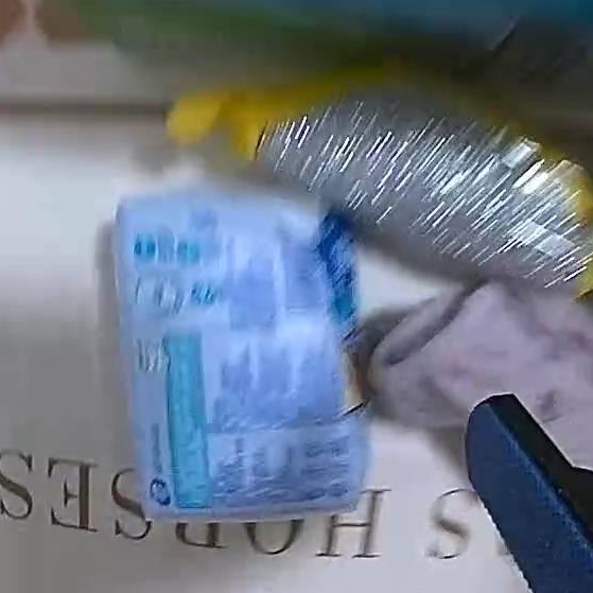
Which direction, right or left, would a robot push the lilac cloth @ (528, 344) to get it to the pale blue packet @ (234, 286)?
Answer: left
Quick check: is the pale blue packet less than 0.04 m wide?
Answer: No
